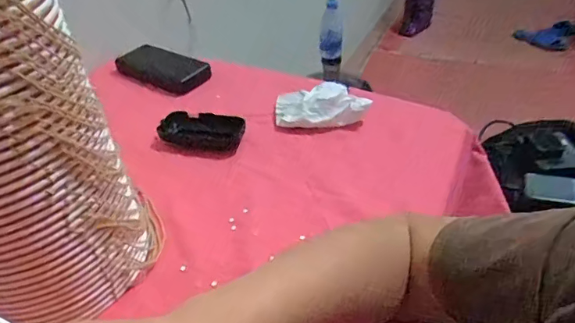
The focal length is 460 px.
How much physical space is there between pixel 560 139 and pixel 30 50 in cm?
72.6

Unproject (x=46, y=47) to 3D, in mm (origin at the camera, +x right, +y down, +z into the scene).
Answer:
(-154, -72, 293)

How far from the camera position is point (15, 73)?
0.275 meters

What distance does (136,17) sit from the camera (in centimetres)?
100.4

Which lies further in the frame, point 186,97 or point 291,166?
point 186,97

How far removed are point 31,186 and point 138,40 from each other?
0.818m

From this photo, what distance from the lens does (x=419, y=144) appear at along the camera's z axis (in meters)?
0.631

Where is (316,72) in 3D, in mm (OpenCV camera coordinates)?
(94, -292, 1515)

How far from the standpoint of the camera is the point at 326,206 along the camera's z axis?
506 millimetres

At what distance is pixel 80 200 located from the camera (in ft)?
1.145

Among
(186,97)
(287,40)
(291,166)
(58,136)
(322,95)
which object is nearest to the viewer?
(58,136)

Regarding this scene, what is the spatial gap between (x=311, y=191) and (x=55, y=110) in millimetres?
289

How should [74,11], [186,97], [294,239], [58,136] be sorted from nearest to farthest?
[58,136]
[294,239]
[186,97]
[74,11]

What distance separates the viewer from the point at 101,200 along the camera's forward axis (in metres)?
0.371

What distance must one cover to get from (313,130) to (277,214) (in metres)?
0.162

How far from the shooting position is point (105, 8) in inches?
39.73

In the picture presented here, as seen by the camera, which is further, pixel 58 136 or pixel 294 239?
pixel 294 239

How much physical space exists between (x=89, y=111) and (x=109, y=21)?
0.780 metres

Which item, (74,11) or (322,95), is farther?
(74,11)

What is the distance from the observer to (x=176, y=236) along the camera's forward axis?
472 mm

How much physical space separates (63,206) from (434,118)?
1.575 feet

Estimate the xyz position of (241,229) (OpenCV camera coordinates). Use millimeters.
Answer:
(-49, 72, 483)

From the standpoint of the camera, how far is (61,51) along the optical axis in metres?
0.310
